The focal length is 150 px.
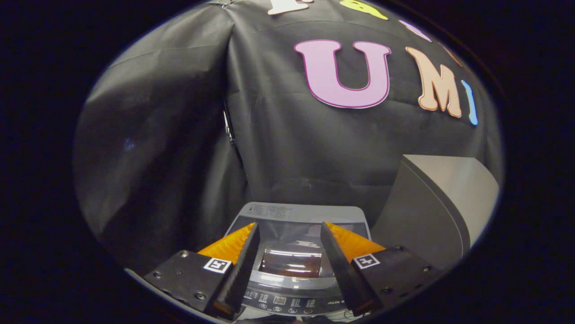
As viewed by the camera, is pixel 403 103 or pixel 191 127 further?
pixel 191 127

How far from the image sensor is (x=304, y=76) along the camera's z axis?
0.230 metres

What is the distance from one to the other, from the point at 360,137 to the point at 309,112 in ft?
0.387

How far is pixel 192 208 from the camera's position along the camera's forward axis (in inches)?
11.53

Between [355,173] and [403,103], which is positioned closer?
[403,103]

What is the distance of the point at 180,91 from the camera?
187 mm

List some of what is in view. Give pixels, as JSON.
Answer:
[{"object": "grey top-loading washing machine", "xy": [297, 211]}, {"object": "tall grey cabinet-like appliance", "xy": [433, 211]}, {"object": "control panel", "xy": [287, 302]}]

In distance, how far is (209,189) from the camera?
1.047 feet

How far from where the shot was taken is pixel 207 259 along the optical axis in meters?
0.061

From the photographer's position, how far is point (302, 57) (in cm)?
20.2

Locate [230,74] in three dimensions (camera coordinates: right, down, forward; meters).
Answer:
(-0.129, -0.228, 0.234)

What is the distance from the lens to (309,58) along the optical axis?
0.194 meters

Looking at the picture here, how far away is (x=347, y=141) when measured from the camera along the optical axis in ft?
0.924

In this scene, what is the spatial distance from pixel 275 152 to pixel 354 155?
0.567 feet

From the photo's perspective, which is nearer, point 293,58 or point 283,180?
point 293,58

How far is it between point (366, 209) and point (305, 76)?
0.389 m

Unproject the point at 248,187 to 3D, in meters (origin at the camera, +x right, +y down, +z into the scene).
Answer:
(-0.109, 0.059, 0.367)

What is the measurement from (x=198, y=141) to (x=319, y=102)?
26.6 cm
